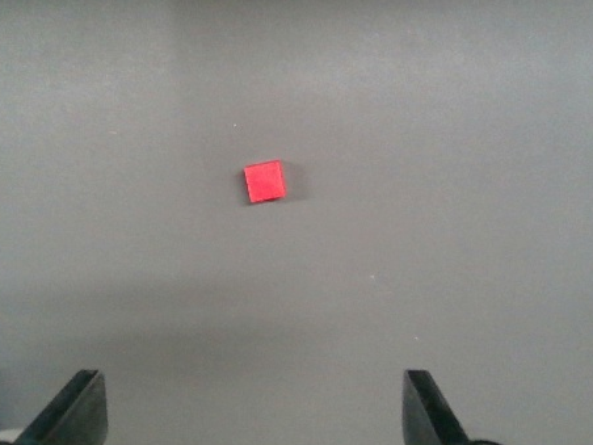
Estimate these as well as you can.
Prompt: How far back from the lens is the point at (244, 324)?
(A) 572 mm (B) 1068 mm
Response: (A)

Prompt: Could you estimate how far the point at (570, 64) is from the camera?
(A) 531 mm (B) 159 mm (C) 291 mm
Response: (A)

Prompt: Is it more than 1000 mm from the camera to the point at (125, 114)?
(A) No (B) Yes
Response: (A)

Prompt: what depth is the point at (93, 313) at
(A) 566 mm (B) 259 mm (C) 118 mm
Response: (A)

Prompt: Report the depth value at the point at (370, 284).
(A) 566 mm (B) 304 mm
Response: (A)

